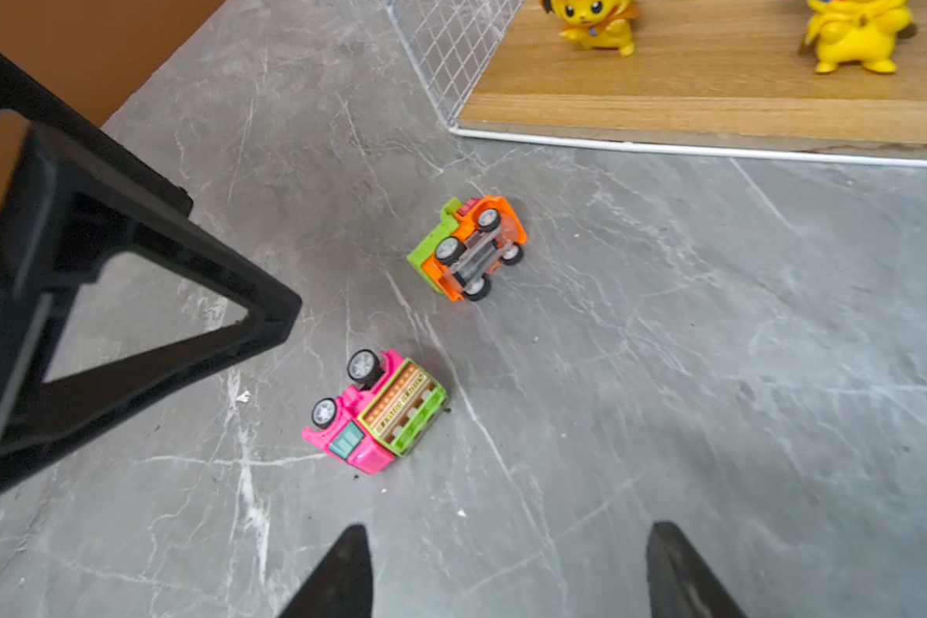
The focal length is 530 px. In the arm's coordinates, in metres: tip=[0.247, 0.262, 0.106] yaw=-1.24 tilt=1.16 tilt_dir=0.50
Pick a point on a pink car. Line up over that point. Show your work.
Pink car: at (375, 413)
Going straight down, the gripper lands at: (609, 605)
Gap right in the image: about -0.078 m
Gap up in the image: about 0.060 m
Image right, in the arm's axes = (cos(yaw), sin(yaw)) = (cos(-1.24), sin(-1.24)) = (0.325, -0.946)
Image up, in the arm's axes = (-sin(yaw), cos(yaw)) = (0.946, 0.325)
Move = gap right * image right + gap up * image up = -0.078 * (0.325, -0.946) + 0.060 * (0.946, 0.325) = (0.031, 0.093) m
Goal = tip + move = (0.247, 0.262) + (0.031, 0.093) = (0.278, 0.355) m
Length of the move = sqrt(0.031^2 + 0.093^2) = 0.098 m
Already lined up (within 0.02 m)? 0.098 >= 0.02, so no
